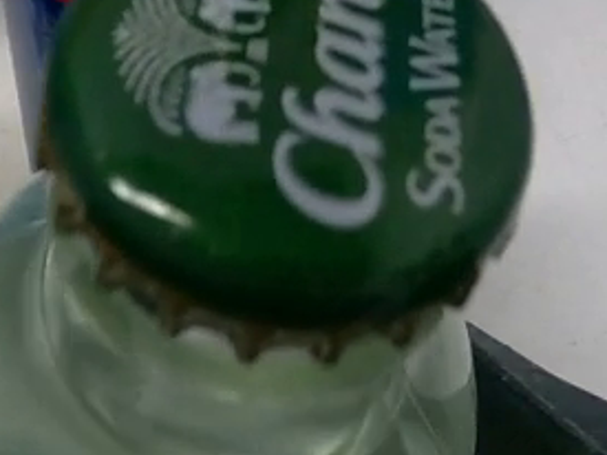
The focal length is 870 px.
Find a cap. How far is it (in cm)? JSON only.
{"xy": [290, 115], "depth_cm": 6.0}
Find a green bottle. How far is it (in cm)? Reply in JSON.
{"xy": [195, 434], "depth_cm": 8.0}
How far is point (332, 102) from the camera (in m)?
0.06
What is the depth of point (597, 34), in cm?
27.6
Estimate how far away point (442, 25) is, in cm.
6.5
